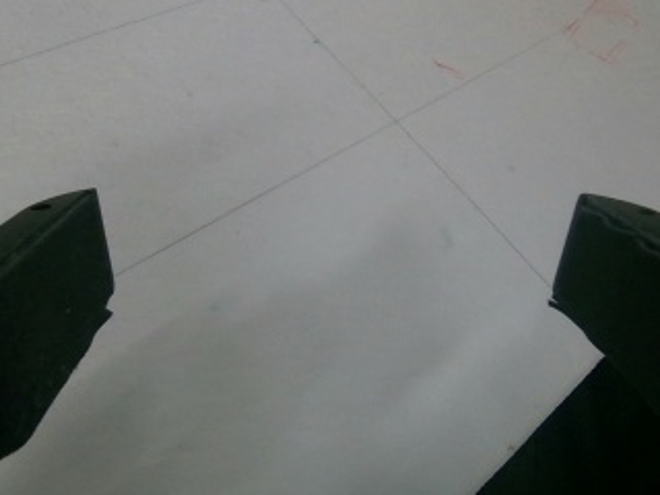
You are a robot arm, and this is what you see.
The range from the camera to pixel (368, 250) is 0.149 m.
Between pixel (555, 201) and pixel (15, 145), the object deeper in the scene is pixel (555, 201).
In camera coordinates, pixel (436, 454) has a depth of 0.125 m.
The depth of pixel (578, 436) is 0.134 m.
From the lens, pixel (48, 149) is about 0.141 m away.
The image puts pixel (139, 126) at a depth of 0.151 m.
